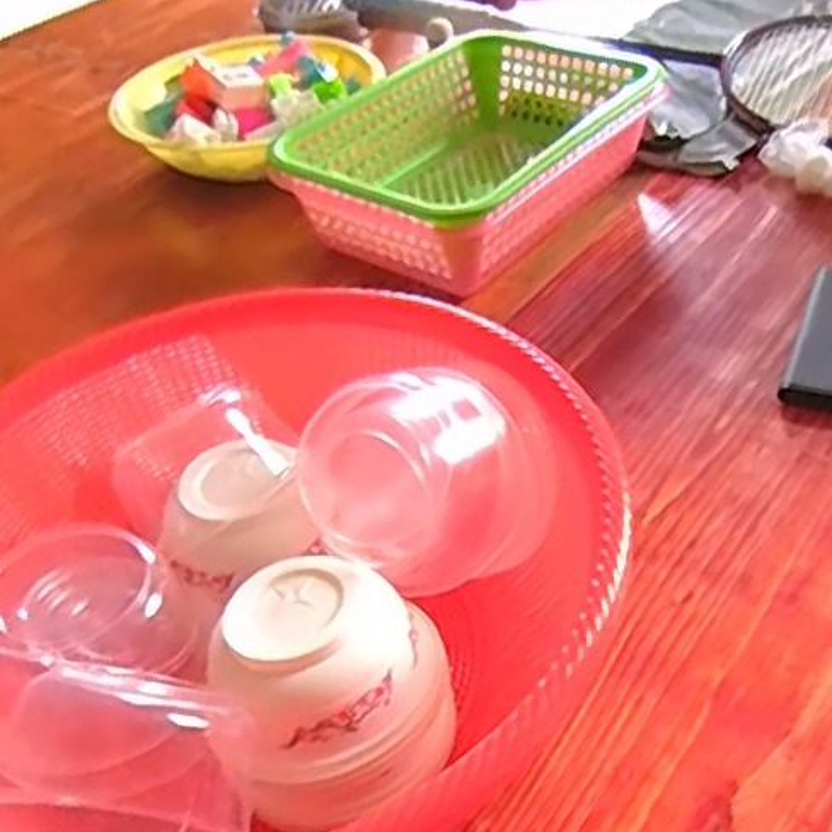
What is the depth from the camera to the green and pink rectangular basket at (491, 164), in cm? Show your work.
Edge pixels: (337, 250), (597, 43)
Real size parallel to the image plane ≈ 27.8 cm
Apparent size = √((597 − 337)² + (250 − 43)²) = 332 px
Focal length ≈ 980 px
Depth = focal length × real size ÷ apparent size = 980 × 27.8 ÷ 332 = 82.1 cm
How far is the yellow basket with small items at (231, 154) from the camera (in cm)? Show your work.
Edge pixels: (112, 127), (384, 67)
Real size parallel to the image plane ≈ 27.0 cm
Apparent size = √((384 − 112)² + (127 − 67)²) = 279 px
Depth = focal length × real size ÷ apparent size = 980 × 27.0 ÷ 279 = 94.8 cm
